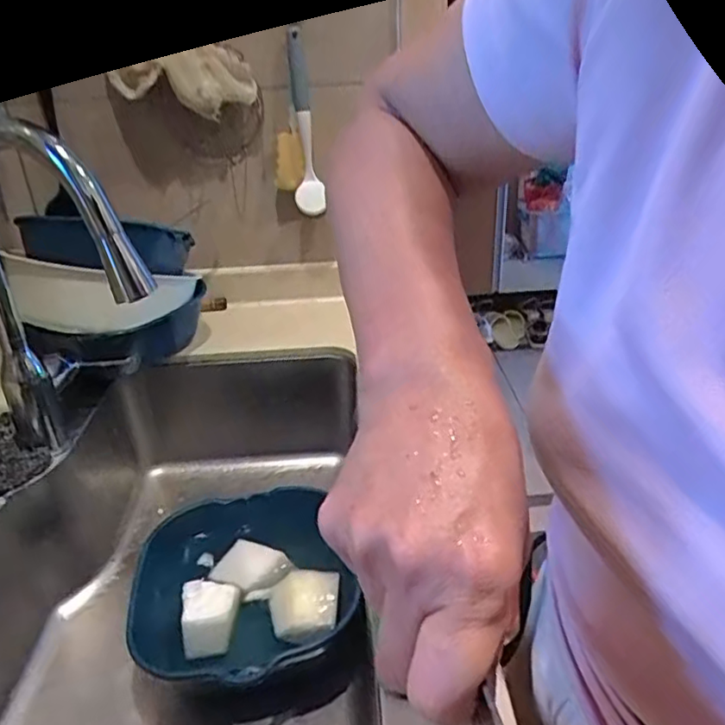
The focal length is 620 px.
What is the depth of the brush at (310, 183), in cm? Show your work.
Edges: (297, 24), (308, 216)
Physical size parallel to the image plane ≈ 27.5 cm
Size in pixels = √((308 − 297)² + (216 − 24)²) = 192 px
Depth = focal length × physical size / size in pixels = 620 × 27.5 / 192 = 88.8 cm
